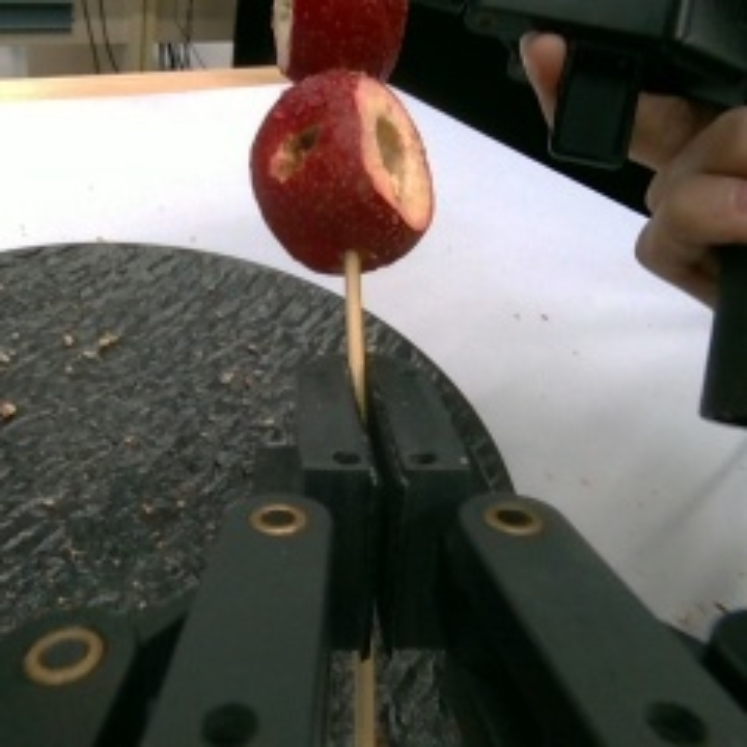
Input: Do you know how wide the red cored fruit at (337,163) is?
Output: Roughly 2.4 cm.
